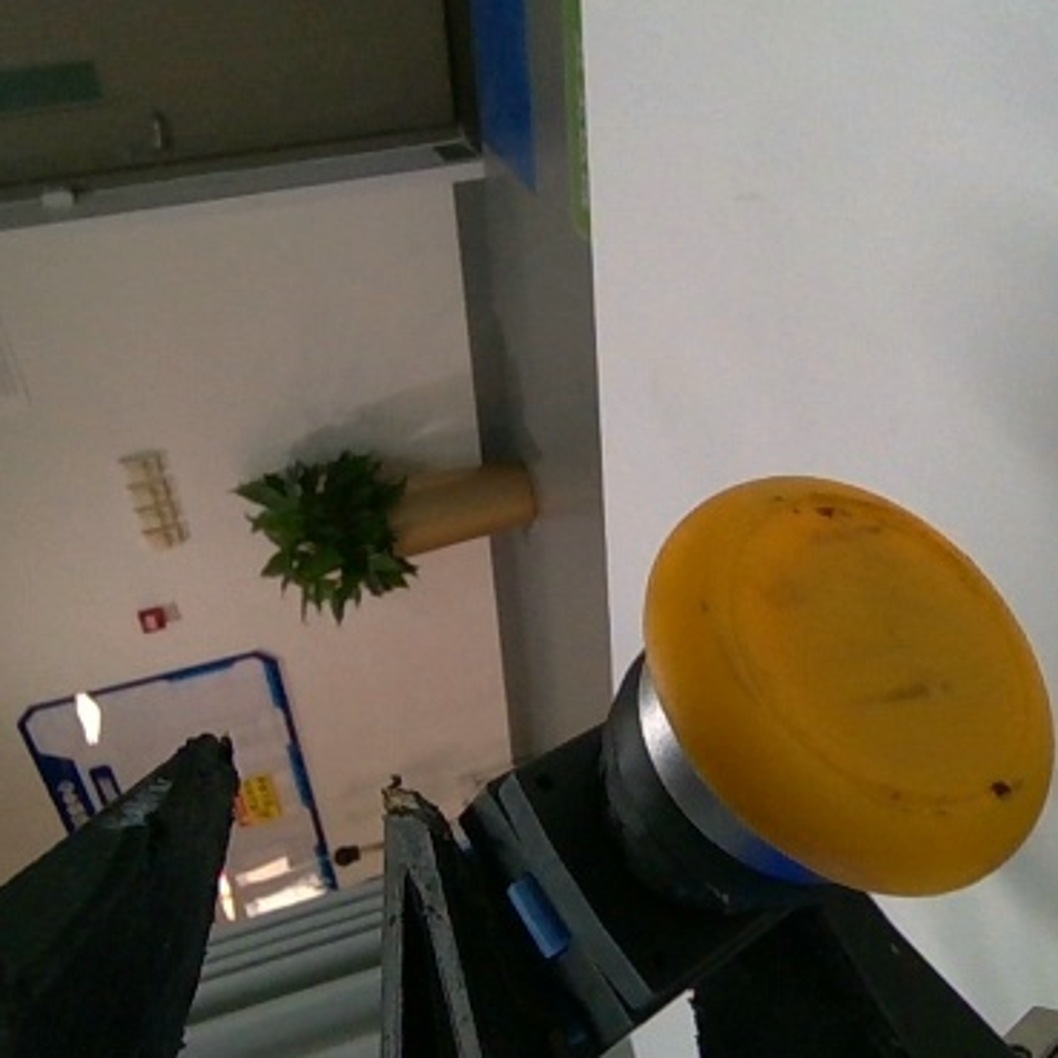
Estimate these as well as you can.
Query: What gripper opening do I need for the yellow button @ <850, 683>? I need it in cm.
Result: About 3.6 cm, judging by the image.
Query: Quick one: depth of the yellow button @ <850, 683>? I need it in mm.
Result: Its depth is about 88 mm.
